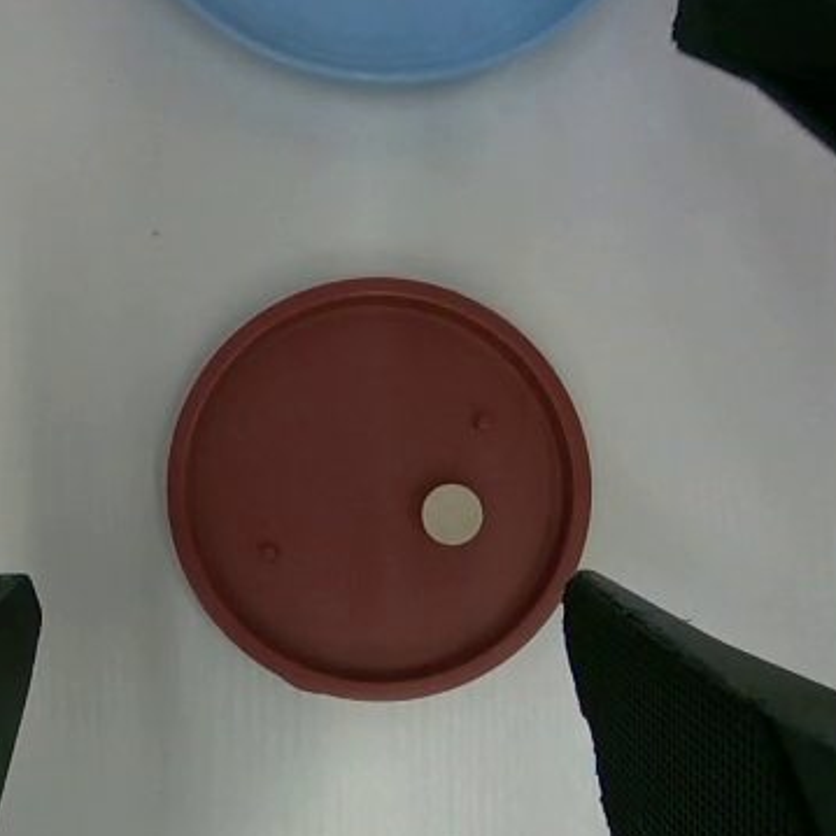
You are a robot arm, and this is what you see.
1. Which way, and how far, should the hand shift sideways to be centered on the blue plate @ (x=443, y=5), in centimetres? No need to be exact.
5 centimetres to the right
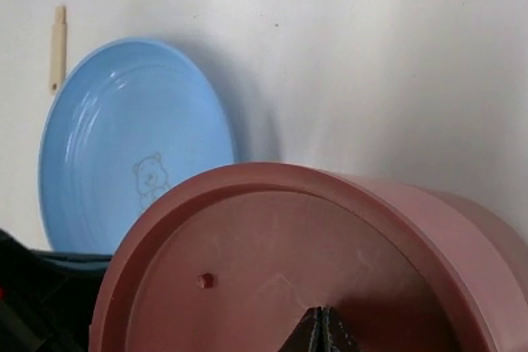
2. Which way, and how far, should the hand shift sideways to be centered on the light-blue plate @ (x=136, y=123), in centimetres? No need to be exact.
14 centimetres to the left
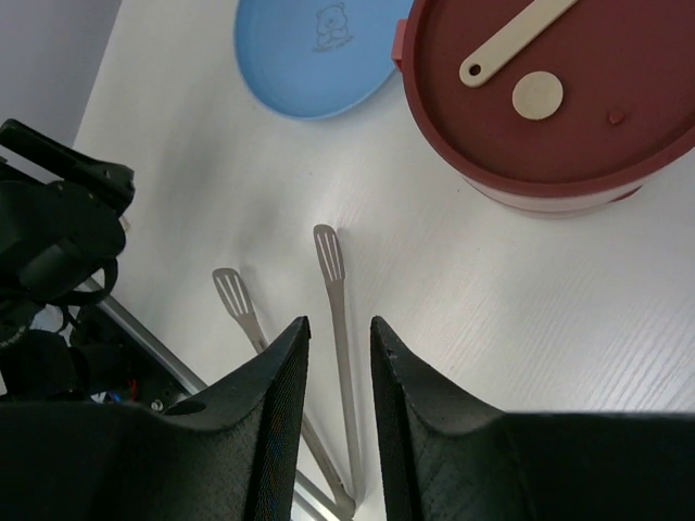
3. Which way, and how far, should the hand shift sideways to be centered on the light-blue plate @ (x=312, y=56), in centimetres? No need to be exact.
3 centimetres to the left
